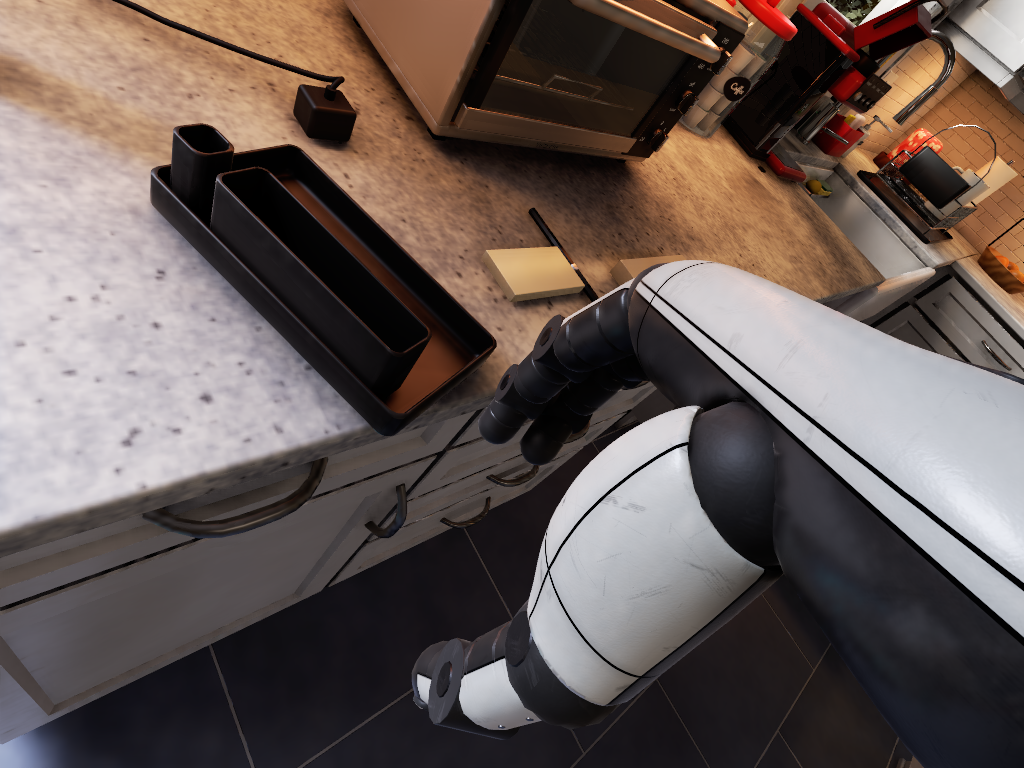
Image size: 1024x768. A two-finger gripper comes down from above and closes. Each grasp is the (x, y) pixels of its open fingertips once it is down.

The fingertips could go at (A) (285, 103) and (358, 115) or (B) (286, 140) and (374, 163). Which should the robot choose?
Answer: A

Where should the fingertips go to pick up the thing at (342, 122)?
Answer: [[281, 98], [367, 126]]

